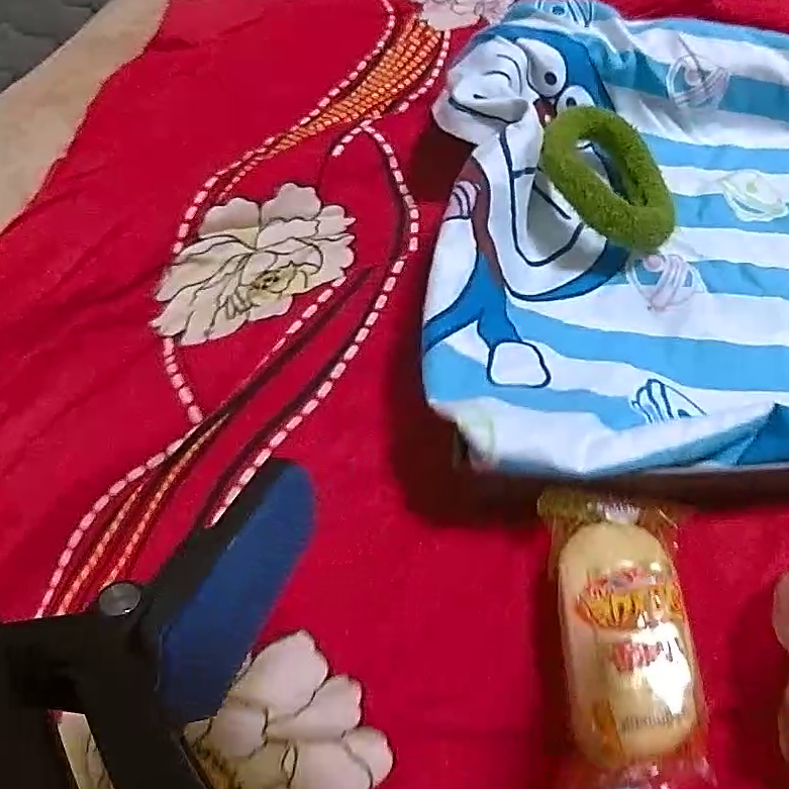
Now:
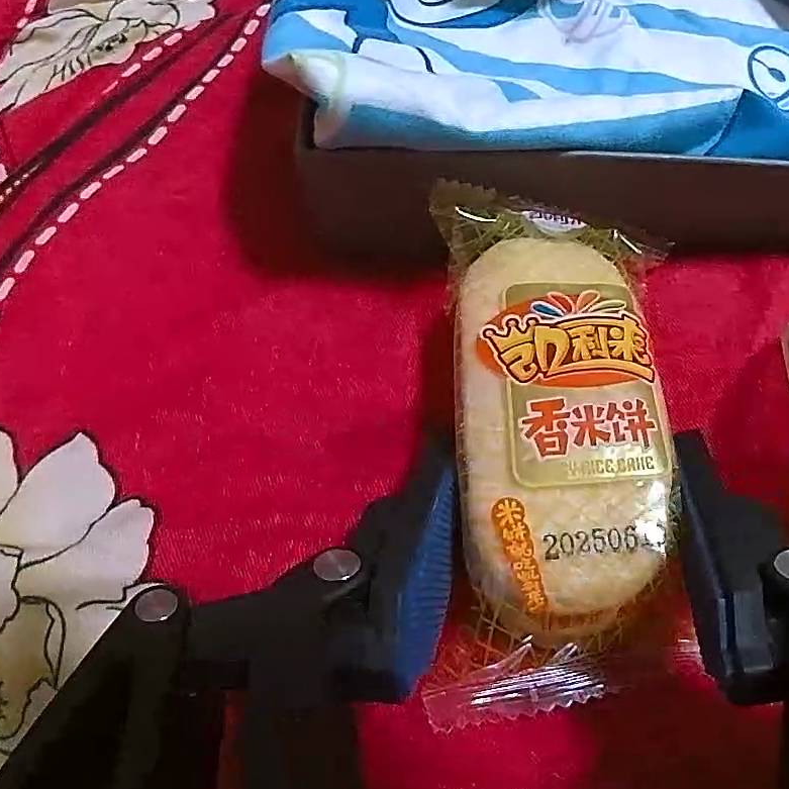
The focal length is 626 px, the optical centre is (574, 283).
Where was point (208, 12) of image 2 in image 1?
[348, 257]
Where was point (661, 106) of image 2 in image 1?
[710, 430]
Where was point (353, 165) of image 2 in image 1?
[496, 479]
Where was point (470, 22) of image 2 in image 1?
[570, 291]
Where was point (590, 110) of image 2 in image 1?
[659, 437]
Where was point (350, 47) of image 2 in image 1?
[486, 372]
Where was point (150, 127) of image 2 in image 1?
[317, 382]
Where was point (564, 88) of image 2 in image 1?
[643, 364]
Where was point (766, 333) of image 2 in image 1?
[771, 572]
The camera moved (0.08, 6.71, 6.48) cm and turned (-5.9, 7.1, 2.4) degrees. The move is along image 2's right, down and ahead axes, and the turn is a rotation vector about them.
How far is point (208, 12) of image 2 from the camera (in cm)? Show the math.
Match in image 1: (348, 257)
Lens distortion: too large to triangulate
Estimated depth: about 18.4 cm
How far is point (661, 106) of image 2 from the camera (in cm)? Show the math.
Match in image 1: (710, 430)
Lens distortion: small
Corrected for the turn = (710, 430) rotated by (5.9, -7.1, -2.4) degrees = (633, 357)
Parallax in y = 357 - 106 = 251 px
Pixels from centre = 357 - 283 = 74 px
Depth = (focal length * move down - pixels from centre * move ahead) / parallax = (626 * 6.71 - 74 * 6.48) / 251 = (4200.46 - 479.52) / 251 = 3720.94 / 251 = 14.8 cm
